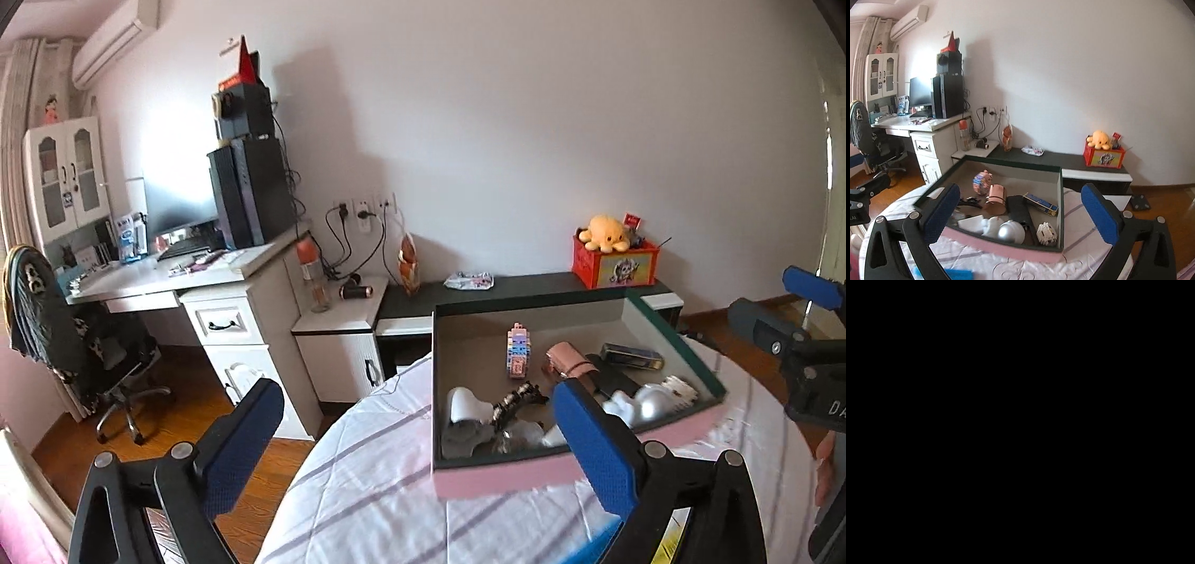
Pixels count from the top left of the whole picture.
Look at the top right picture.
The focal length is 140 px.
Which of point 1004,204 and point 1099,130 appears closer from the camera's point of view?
point 1004,204

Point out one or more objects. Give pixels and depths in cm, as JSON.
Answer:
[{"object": "dark low bench", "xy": [1046, 158], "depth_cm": 115.7}, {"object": "yellow plush", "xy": [1100, 139], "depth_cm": 97.4}, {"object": "pastel block toy", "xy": [982, 183], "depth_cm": 30.5}, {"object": "silver ball", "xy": [1011, 232], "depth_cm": 17.9}, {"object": "pink-sided open box", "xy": [1004, 249], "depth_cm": 16.7}, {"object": "pink cylinder case", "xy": [996, 199], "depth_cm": 25.8}]

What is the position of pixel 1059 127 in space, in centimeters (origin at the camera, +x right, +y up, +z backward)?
(31.4, 10.8, -121.0)

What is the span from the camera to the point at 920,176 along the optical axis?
1383 millimetres

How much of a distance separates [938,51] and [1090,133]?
1798 mm

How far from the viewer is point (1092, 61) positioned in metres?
0.968

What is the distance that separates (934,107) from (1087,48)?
136.9cm

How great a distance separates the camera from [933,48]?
118.8cm

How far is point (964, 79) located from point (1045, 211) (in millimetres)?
1363

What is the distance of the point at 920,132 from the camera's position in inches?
35.57

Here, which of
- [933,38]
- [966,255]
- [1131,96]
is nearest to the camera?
[966,255]

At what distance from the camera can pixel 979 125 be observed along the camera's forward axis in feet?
4.420

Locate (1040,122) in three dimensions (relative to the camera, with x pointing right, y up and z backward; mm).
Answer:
(156, 146, -1232)

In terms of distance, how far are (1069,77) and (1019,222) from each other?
1126 mm

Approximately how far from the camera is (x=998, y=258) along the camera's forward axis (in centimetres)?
17.7

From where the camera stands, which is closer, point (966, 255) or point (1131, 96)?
point (966, 255)

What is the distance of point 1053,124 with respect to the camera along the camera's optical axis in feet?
3.985

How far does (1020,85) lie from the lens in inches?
45.77
